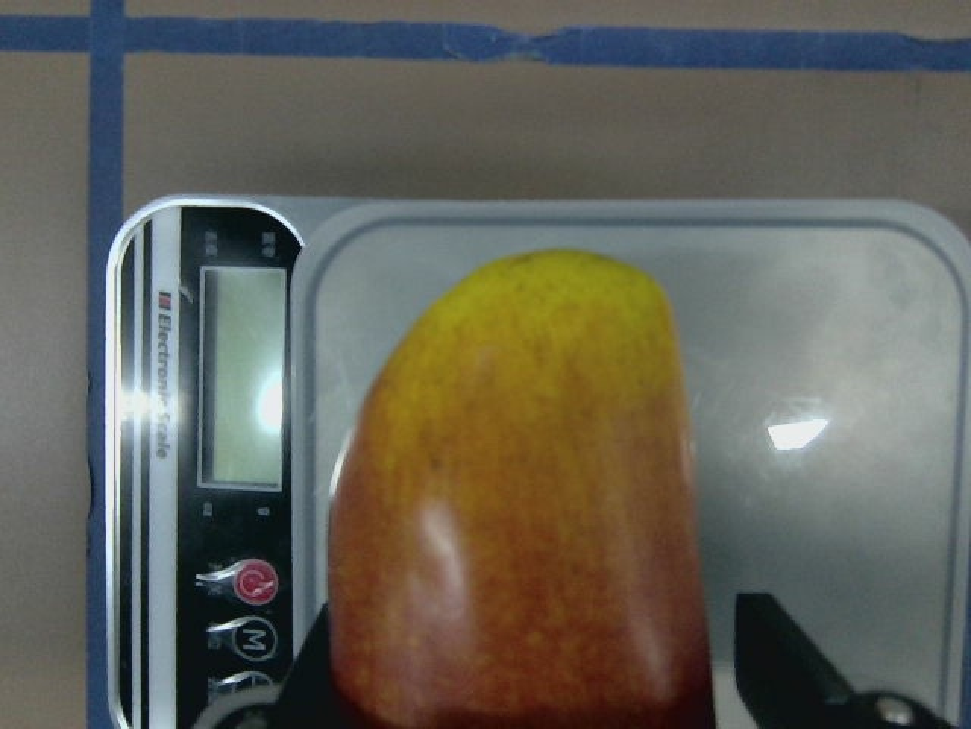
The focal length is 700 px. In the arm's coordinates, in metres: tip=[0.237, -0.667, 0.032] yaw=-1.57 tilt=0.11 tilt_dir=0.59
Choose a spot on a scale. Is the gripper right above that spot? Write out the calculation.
Scale: at (821, 312)
Spot straight below the gripper: (544, 619)
Error right in the picture ≈ 0.059 m
Error up in the picture ≈ 0.068 m
Picture right, in the arm's axes = (cos(yaw), sin(yaw)) = (cos(-1.57), sin(-1.57)) = (0.001, -1.000)
Picture up, in the arm's axes = (-sin(yaw), cos(yaw)) = (1.000, 0.001)
Move = error right × picture right + error up × picture up = 0.059 × (0.001, -1.000) + 0.068 × (1.000, 0.001) = (0.068, -0.059) m
Target = tip + move = (0.237, -0.667) + (0.068, -0.059) = (0.305, -0.726) m
Distance to move = √(0.068² + (-0.059)²) = 0.090 m
Lined up (within 0.02 m)? 0.090 ≥ 0.02, so no
